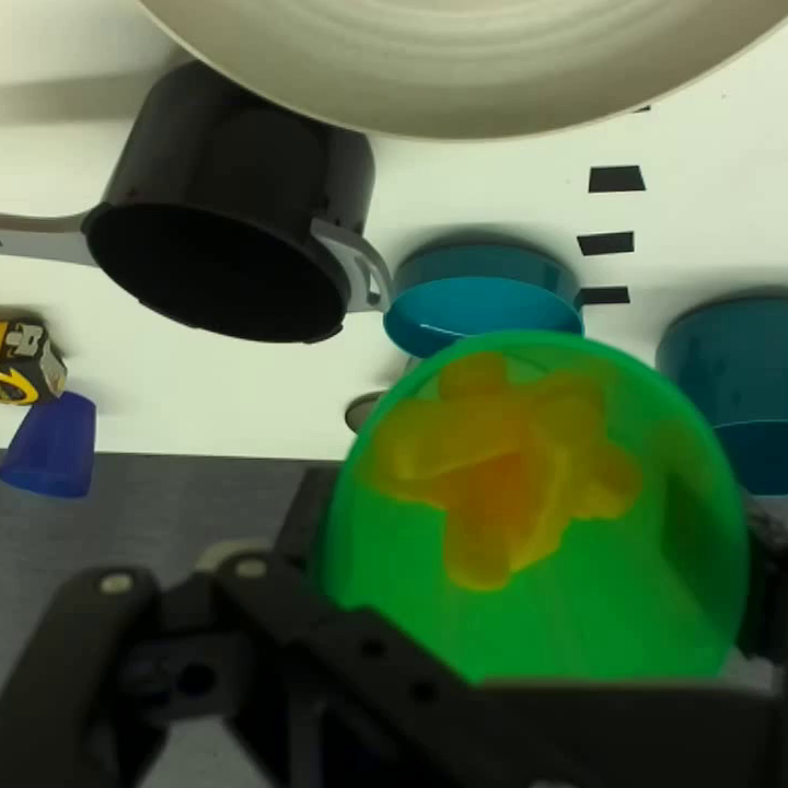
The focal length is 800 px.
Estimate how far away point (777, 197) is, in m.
0.370
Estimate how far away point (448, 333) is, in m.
0.502
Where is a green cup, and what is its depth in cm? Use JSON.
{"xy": [584, 580], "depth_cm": 16.1}
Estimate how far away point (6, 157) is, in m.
0.418
